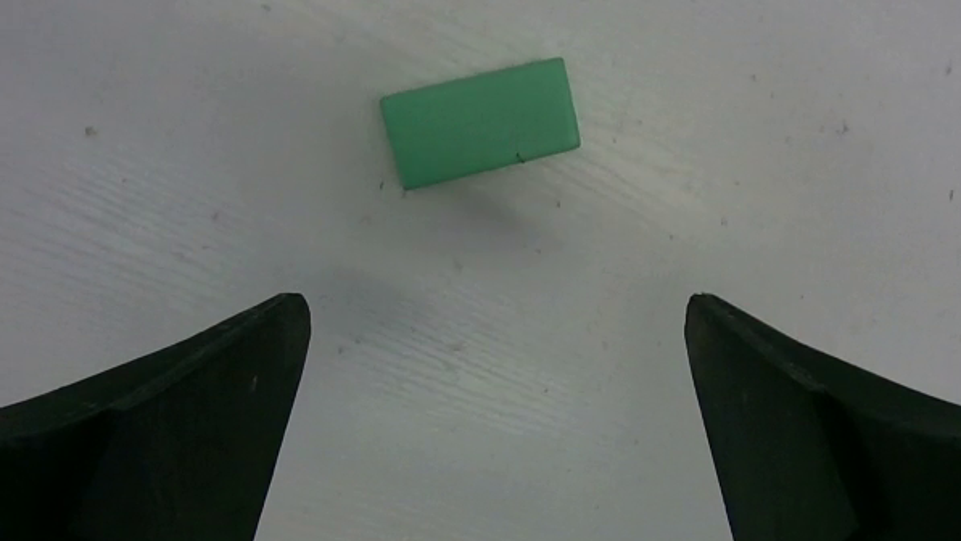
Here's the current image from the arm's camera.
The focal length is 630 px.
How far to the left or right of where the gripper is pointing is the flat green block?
0.5 cm left
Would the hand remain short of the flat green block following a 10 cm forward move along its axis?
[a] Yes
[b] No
[b]
